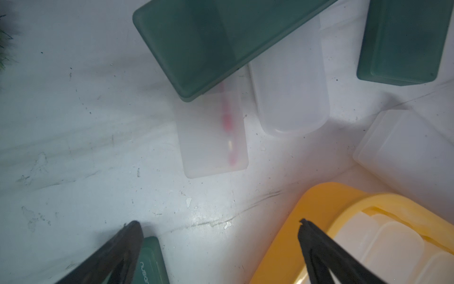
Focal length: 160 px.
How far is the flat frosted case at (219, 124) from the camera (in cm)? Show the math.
Actual size ≈ 7.6 cm
Edges: (177, 132), (243, 121)
Size in the image = √((243 - 177)² + (132 - 121)²) = 67 px
Distance = focal length × actual size / size in the image = 160 × 7.6 / 67 = 18.1 cm
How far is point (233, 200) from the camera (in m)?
0.193
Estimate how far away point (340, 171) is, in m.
0.198
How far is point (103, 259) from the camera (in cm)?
6.6
